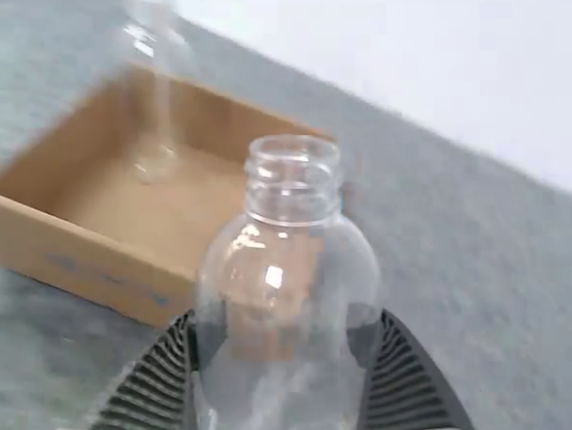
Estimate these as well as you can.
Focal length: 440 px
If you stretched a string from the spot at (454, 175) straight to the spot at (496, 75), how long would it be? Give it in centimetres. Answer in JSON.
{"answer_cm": 10.4}
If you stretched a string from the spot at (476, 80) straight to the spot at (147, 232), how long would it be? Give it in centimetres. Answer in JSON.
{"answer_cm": 34.0}
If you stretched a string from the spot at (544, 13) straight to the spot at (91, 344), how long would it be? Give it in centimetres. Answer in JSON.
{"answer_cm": 42.4}
